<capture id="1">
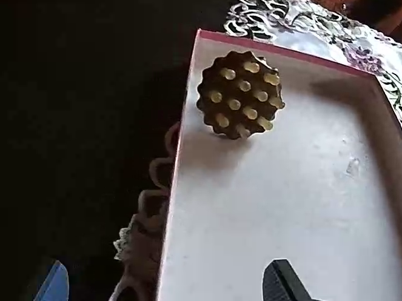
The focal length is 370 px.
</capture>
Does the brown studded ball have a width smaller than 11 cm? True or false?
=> True
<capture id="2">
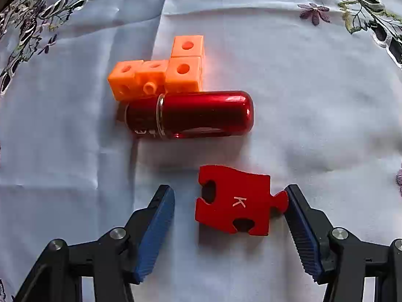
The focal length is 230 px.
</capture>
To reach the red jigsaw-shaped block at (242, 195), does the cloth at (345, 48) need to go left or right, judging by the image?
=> Left
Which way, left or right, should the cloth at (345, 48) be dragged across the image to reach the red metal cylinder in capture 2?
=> Left
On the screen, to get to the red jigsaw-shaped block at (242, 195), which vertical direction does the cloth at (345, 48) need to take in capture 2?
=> Down
